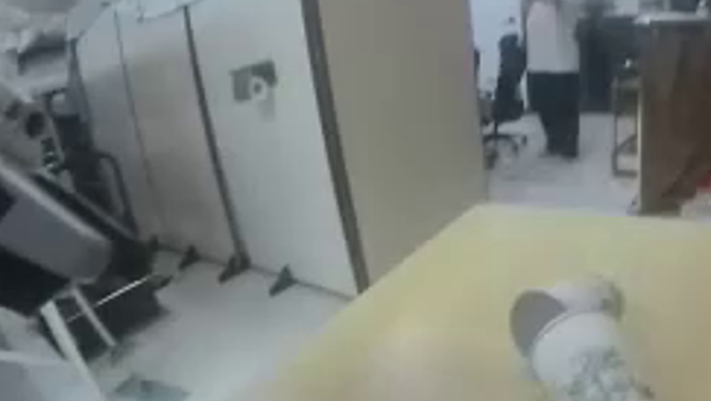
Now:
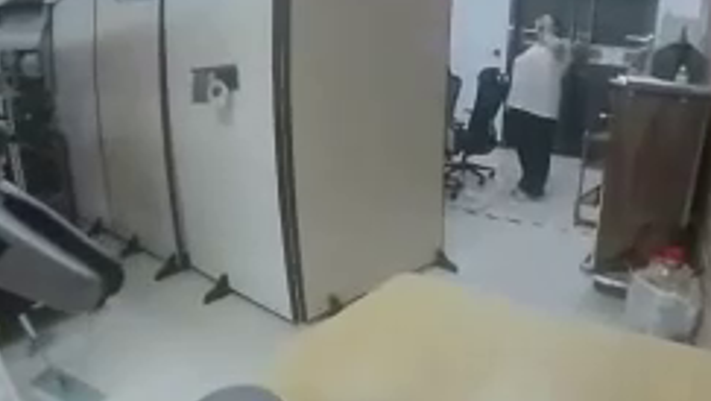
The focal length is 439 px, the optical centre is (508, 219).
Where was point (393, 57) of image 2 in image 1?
[419, 29]
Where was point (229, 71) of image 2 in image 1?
[266, 67]
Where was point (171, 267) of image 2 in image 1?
[232, 269]
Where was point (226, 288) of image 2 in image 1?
[289, 279]
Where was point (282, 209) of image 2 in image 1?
[336, 189]
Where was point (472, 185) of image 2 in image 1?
[507, 153]
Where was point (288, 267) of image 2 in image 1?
[348, 247]
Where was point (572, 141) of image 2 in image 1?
[599, 97]
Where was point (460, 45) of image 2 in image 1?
[479, 15]
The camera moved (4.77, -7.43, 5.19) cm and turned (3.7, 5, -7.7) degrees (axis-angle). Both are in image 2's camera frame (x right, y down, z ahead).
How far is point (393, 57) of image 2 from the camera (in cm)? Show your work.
In image 1: (419, 29)
Lens distortion: too large to triangulate
Estimated depth ≈ 177.4 cm
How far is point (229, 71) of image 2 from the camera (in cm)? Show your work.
In image 1: (266, 67)
Lens distortion: too large to triangulate
Estimated depth ≈ 144.8 cm
